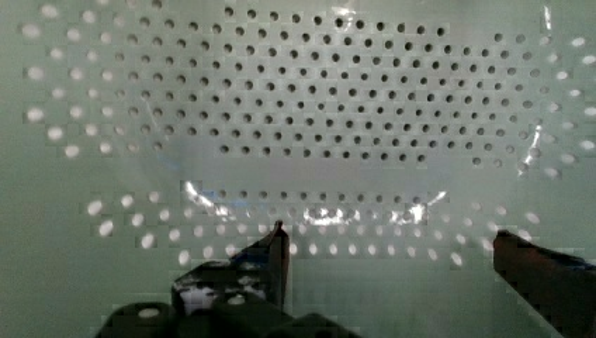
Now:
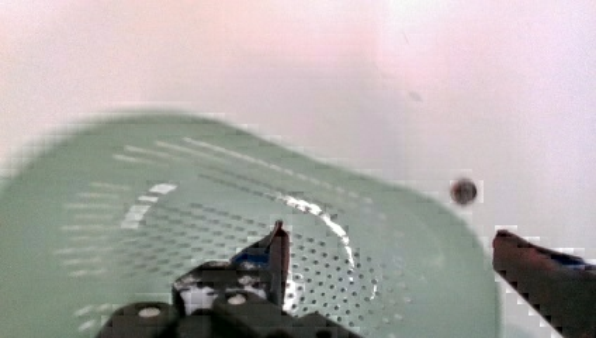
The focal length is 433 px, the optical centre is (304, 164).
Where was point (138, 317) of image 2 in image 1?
on the gripper
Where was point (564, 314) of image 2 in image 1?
on the gripper
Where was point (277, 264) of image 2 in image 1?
on the gripper
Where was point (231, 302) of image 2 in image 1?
on the gripper
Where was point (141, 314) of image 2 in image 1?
on the gripper
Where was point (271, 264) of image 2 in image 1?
on the gripper
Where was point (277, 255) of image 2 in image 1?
on the gripper
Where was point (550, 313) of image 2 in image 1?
on the gripper
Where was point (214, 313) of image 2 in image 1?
on the gripper
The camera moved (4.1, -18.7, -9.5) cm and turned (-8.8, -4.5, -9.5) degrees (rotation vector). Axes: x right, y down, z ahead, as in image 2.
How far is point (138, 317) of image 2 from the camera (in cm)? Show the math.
In image 1: it moves with the camera, so can't triangulate
Depth ≈ 9.5 cm
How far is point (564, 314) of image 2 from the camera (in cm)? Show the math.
In image 1: it moves with the camera, so can't triangulate
Depth ≈ 12.7 cm
